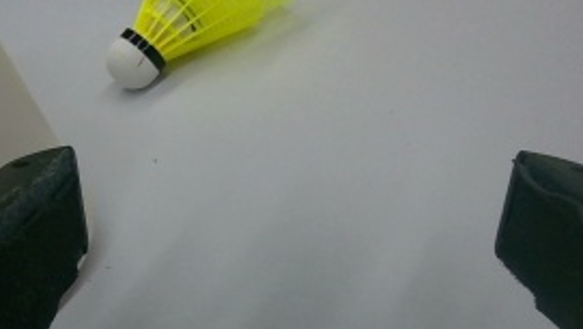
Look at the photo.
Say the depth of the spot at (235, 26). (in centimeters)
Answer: about 25.1 centimeters
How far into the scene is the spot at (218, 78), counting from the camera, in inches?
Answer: about 9.5 inches
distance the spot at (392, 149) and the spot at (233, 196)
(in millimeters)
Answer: about 65 millimeters
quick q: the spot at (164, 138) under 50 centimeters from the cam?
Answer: yes
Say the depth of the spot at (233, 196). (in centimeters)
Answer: about 18.0 centimeters
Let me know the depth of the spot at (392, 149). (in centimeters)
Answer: about 18.8 centimeters
